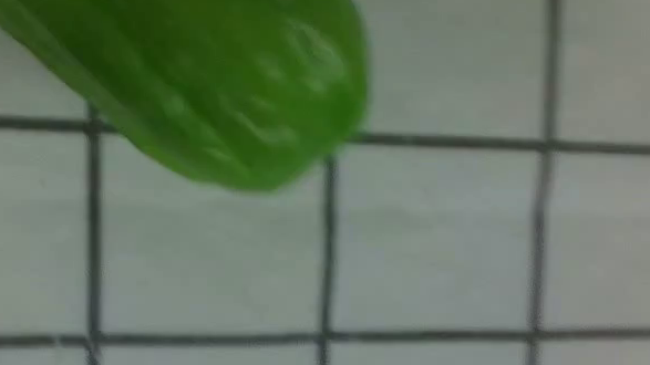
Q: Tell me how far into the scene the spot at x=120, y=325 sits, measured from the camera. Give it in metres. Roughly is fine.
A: around 0.20 metres
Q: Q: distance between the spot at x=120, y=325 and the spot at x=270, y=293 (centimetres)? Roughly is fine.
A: around 3 centimetres
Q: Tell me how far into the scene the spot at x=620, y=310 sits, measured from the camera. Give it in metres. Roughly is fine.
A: around 0.24 metres
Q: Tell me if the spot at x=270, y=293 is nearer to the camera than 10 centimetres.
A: no
